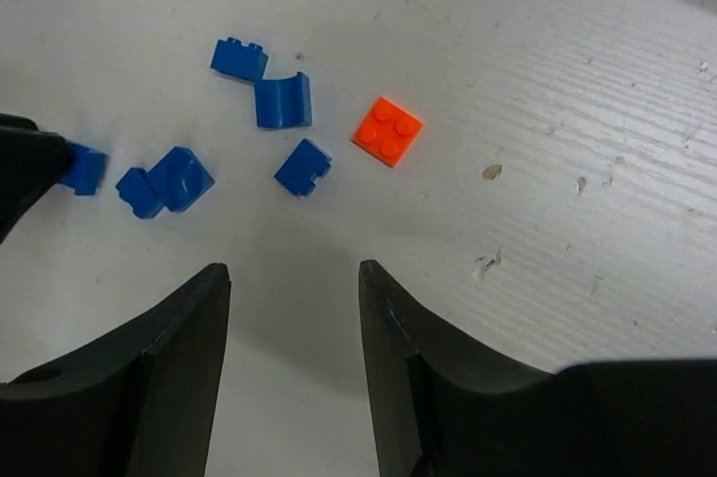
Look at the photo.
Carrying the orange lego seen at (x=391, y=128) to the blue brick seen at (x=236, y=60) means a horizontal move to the left in the frame.
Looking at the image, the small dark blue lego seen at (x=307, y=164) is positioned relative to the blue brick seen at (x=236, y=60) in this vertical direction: down.
